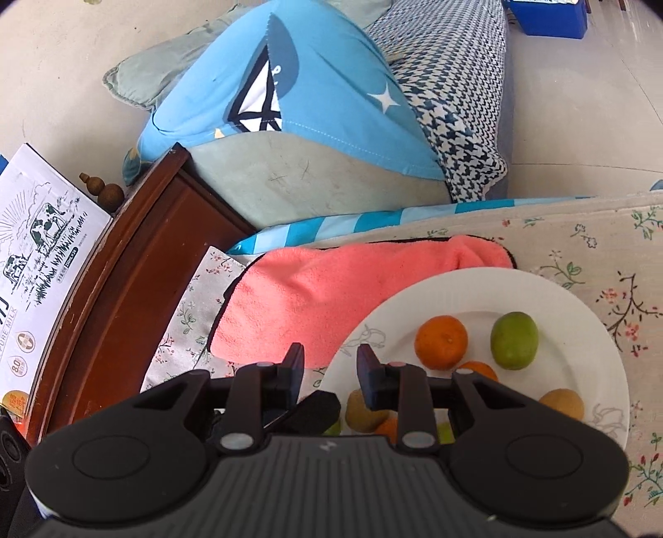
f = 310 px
Q: Tell me the distance from the viewpoint to the orange at column 441, row 341. Report lengths in mm.
A: The range from the camera to the orange at column 441, row 341 is 169 mm.
Q: Quick check: how far is the white plate at column 563, row 317 from the brown fruit at column 561, row 404, in mm?
A: As the crow flies, the white plate at column 563, row 317 to the brown fruit at column 561, row 404 is 56 mm.
Q: how far is the pink towel at column 331, row 298 from the spot at column 519, row 395 in real life
Report lengths in mm.
A: The straight-line distance between the spot at column 519, row 395 and the pink towel at column 331, row 298 is 192 mm.
Q: what depth is the white plate at column 563, row 317 at
Report lengths in mm.
A: The range from the camera to the white plate at column 563, row 317 is 143 mm.
Q: Find the depth of the spot at column 216, row 285. Report lengths in mm.
A: The spot at column 216, row 285 is at a depth of 410 mm.
Q: How far apart, point to point, are the green fruit at column 514, row 339 and the orange at column 441, row 341, in mm?
A: Going straight from the green fruit at column 514, row 339 to the orange at column 441, row 341 covers 44 mm.
